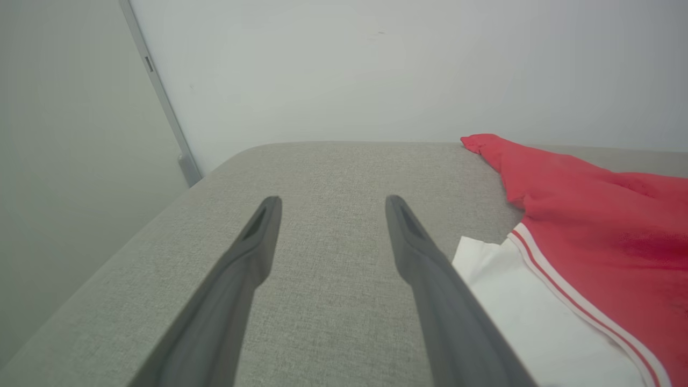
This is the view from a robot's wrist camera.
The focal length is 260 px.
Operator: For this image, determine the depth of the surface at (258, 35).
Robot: 59.3 cm.
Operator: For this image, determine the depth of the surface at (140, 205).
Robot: 68.7 cm.
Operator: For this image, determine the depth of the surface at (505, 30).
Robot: 48.1 cm.
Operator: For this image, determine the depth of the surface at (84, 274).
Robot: 54.8 cm.
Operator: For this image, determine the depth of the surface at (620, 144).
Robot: 53.8 cm.
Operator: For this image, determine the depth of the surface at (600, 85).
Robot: 49.0 cm.
